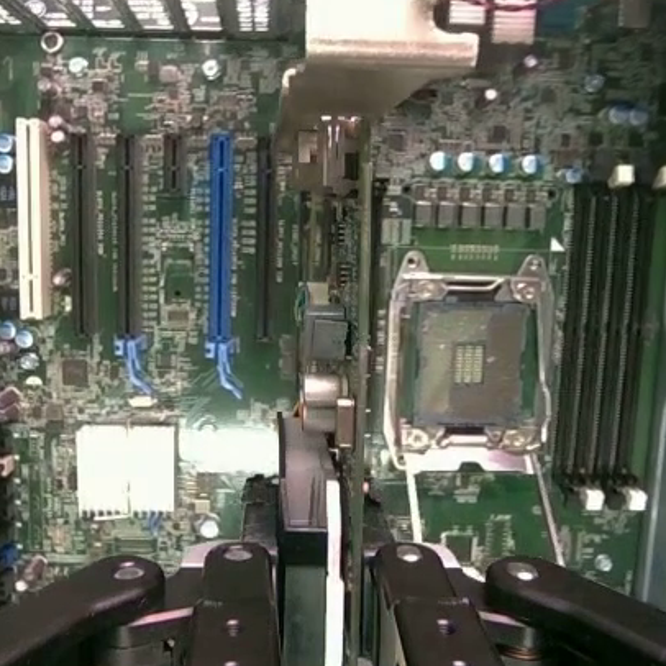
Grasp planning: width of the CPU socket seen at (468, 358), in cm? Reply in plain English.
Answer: Edge to edge, the CPU socket seen at (468, 358) spans 7.6 cm.
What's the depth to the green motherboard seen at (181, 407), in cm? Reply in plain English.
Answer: From where the picture was taken, the green motherboard seen at (181, 407) is about 29.8 cm away.
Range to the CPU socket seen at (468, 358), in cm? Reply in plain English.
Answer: The estimated depth of the CPU socket seen at (468, 358) from the camera is 29.8 cm.
